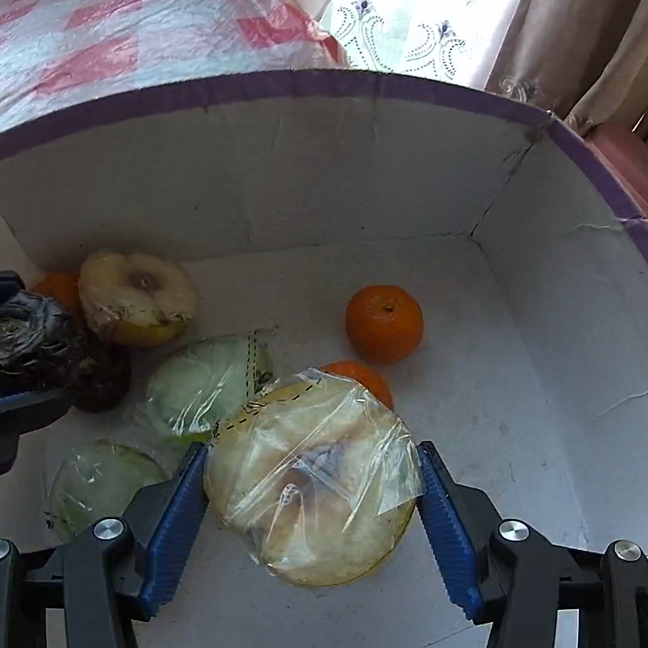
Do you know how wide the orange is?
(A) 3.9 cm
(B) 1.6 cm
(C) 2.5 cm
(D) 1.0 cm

A

